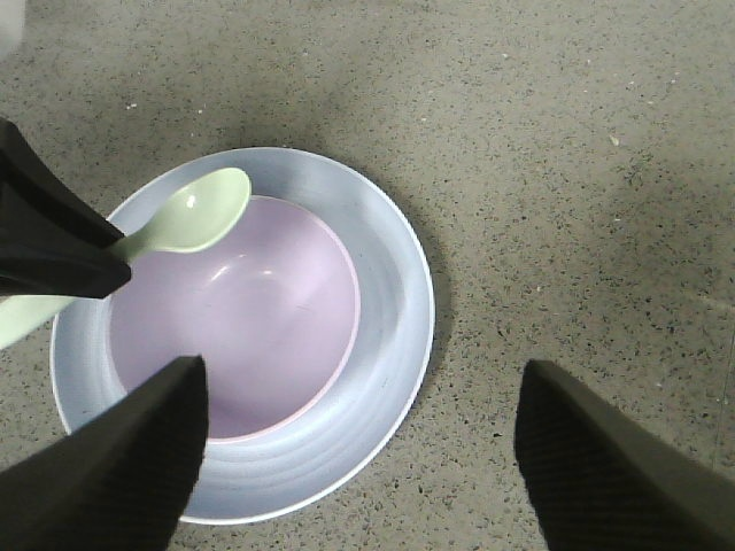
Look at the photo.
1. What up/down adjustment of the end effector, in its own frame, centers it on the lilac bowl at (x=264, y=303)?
down by 3.3 inches
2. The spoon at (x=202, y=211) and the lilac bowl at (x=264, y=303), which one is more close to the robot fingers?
spoon
